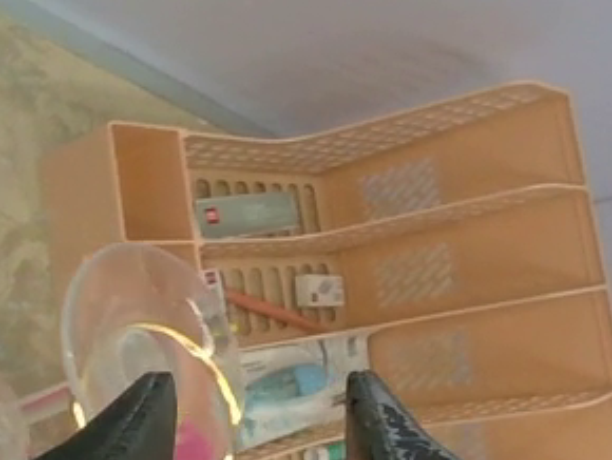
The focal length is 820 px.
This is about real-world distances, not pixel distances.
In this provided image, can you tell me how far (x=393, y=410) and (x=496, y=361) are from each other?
608 mm

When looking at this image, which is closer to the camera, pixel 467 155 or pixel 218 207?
pixel 218 207

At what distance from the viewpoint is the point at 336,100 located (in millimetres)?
772

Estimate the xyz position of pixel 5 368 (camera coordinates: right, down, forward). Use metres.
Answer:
(-0.202, 0.093, 0.548)

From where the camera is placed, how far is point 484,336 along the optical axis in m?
0.713

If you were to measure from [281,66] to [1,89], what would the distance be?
24.2 centimetres

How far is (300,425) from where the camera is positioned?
69.0 cm

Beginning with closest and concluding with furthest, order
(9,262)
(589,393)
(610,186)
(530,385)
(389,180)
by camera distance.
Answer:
(9,262)
(589,393)
(530,385)
(389,180)
(610,186)

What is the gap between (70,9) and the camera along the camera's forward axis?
0.649m

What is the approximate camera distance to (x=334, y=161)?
775mm

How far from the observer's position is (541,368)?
0.676m

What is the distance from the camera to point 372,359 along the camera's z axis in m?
0.752

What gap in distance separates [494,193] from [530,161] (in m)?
0.055

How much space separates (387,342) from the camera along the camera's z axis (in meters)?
0.780

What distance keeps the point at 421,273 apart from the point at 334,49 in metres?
0.216

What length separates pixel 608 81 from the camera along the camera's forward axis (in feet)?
2.369

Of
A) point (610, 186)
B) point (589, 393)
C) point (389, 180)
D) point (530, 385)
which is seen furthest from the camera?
point (610, 186)

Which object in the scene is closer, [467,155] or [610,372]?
[610,372]

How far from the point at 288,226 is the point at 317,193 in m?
0.126

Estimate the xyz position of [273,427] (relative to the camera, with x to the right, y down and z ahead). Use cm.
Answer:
(-2.6, 16.0, 66.3)

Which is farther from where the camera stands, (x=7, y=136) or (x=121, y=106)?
(x=121, y=106)

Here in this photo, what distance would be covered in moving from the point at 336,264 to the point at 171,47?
0.863ft

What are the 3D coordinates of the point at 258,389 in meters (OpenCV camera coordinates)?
(-0.038, 0.128, 0.654)
